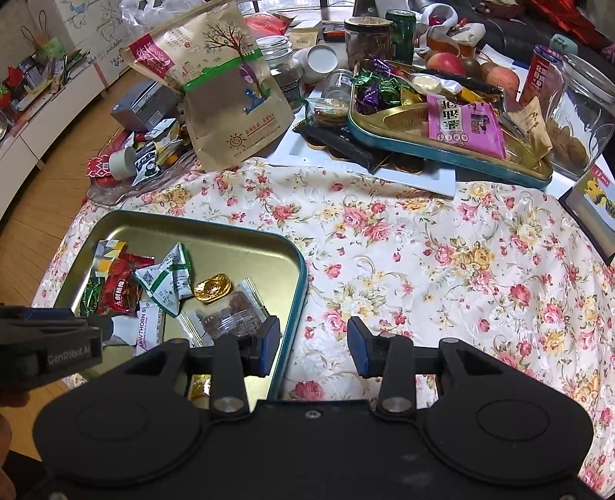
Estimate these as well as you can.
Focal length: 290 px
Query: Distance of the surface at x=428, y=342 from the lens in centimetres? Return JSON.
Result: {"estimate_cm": 24.1}
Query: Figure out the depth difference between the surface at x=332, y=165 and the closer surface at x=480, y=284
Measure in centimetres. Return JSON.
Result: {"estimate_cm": 7.0}
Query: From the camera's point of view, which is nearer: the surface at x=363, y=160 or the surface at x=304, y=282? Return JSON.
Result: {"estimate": "surface at x=304, y=282"}
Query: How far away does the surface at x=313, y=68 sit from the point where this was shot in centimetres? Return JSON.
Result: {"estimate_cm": 38.5}
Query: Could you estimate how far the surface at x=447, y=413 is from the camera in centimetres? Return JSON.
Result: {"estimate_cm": 5.1}
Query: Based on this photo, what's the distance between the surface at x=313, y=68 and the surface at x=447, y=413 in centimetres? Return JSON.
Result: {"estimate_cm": 46.8}
